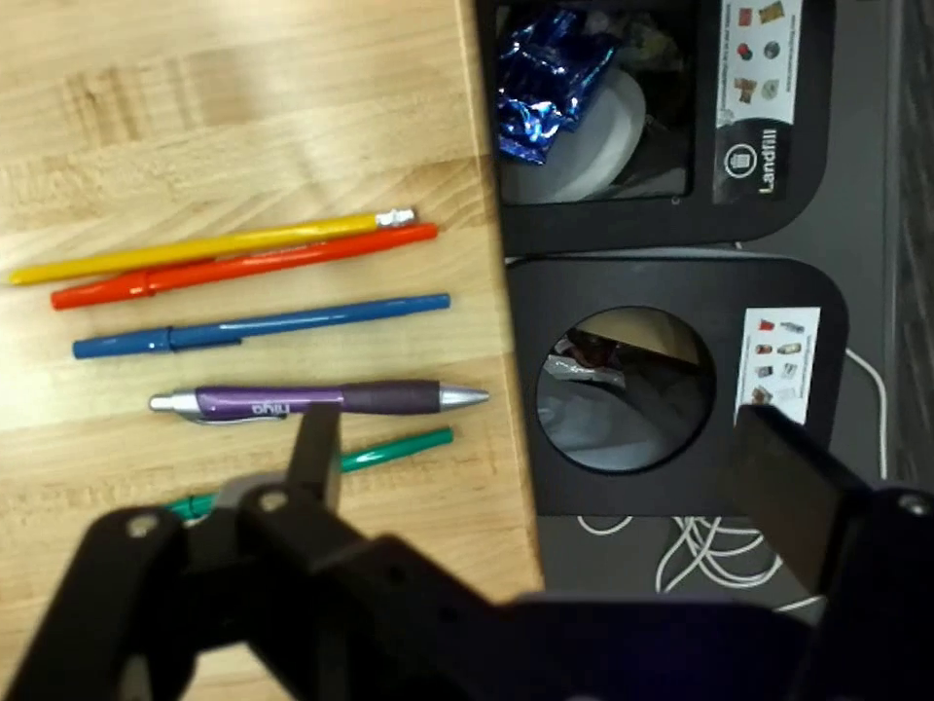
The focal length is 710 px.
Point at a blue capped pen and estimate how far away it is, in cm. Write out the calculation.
Location: (270, 321)
Edge pixels: (73, 351), (450, 304)
Size in the image = √((450 - 73)² + (351 - 304)²) = 380 px
Actual size ≈ 15.2 cm
Distance from the camera = focal length × actual size / size in the image = 710 × 15.2 / 380 = 28.4 cm
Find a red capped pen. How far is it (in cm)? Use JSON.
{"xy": [270, 261], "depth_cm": 27.8}
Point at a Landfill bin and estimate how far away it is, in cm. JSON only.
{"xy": [609, 225], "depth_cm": 77.0}
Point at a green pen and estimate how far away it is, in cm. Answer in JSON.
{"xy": [398, 448], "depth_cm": 29.8}
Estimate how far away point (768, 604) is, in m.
1.55
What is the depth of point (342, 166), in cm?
27.4
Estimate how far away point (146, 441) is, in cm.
30.4
